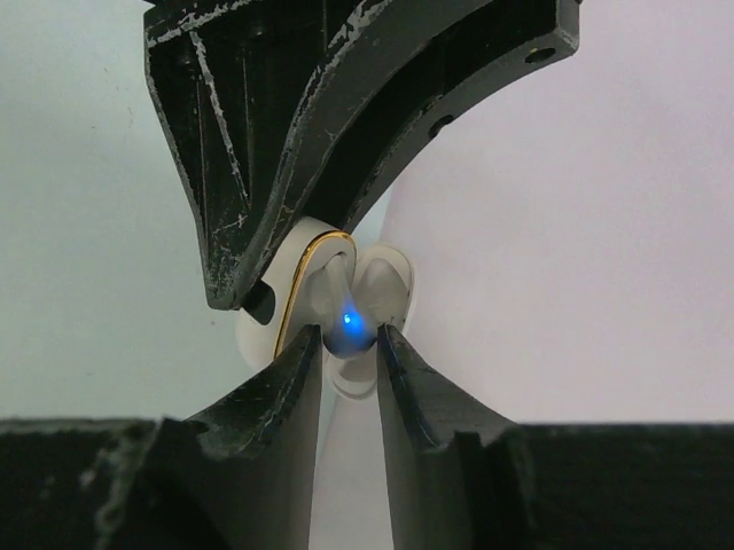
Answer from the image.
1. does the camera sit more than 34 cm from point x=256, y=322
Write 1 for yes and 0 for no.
0
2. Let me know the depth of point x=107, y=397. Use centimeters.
roughly 42.0 cm
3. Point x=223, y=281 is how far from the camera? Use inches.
roughly 5.9 in
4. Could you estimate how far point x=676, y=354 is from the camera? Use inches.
roughly 20.3 in
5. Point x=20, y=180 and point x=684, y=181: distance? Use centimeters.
roughly 63.4 cm
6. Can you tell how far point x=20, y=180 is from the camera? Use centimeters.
roughly 34.4 cm
